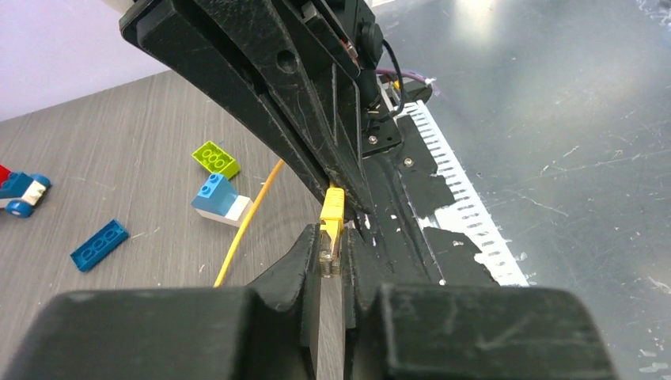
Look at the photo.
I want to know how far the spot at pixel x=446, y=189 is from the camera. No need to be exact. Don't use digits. Thirty-seven centimetres.
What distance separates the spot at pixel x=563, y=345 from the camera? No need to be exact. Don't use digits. Three centimetres.
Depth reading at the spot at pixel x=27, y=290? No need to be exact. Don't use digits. Forty-one centimetres.
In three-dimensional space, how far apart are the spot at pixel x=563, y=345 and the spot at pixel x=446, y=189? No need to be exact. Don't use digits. Thirty-five centimetres.
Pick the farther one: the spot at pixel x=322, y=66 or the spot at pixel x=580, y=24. The spot at pixel x=580, y=24.
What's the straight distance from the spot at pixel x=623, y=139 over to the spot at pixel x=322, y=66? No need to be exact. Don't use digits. Thirty-six centimetres.
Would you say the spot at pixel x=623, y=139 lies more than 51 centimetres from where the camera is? No.
